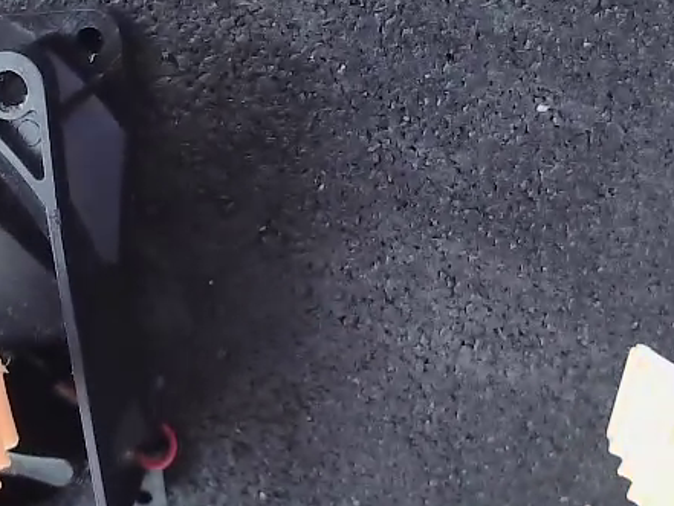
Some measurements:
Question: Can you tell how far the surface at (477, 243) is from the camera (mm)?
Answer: 123 mm

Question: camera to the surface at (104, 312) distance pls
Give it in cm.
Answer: 10.9 cm

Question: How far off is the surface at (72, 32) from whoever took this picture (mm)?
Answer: 107 mm

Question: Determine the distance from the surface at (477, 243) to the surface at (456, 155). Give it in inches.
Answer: 0.6 in

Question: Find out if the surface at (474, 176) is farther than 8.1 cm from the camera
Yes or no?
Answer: yes

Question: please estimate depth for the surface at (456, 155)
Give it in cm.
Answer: 11.7 cm

